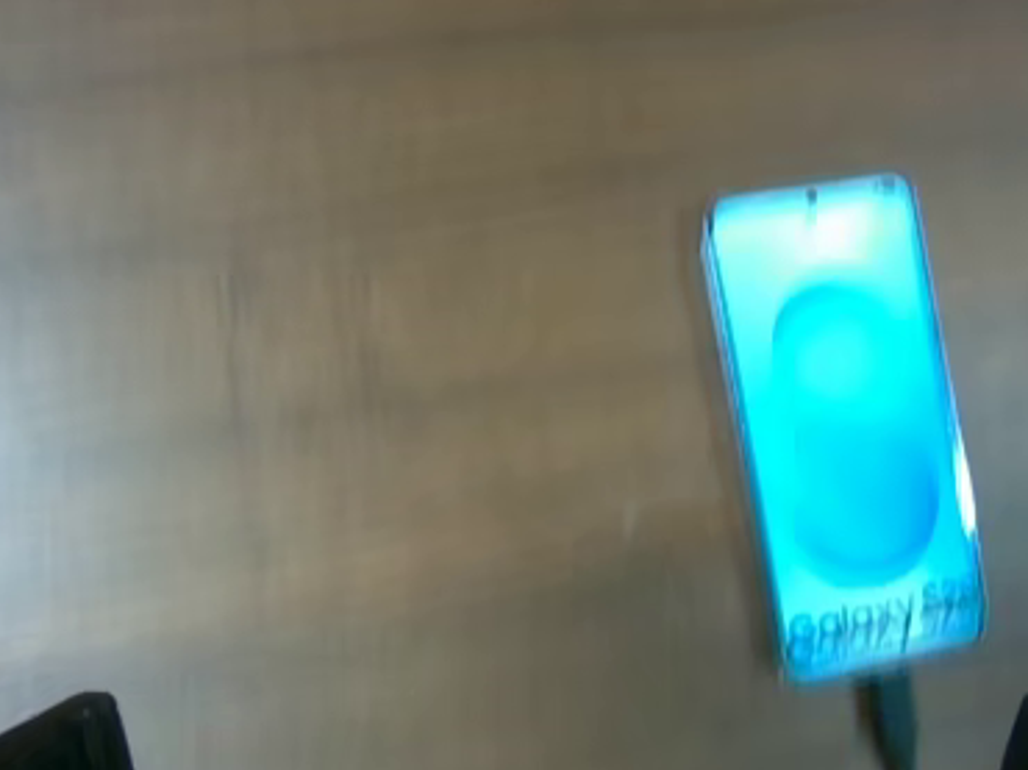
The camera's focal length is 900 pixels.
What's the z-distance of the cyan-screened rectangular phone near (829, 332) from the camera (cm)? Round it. 28 cm, roughly.
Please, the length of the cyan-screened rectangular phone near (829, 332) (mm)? around 150 mm
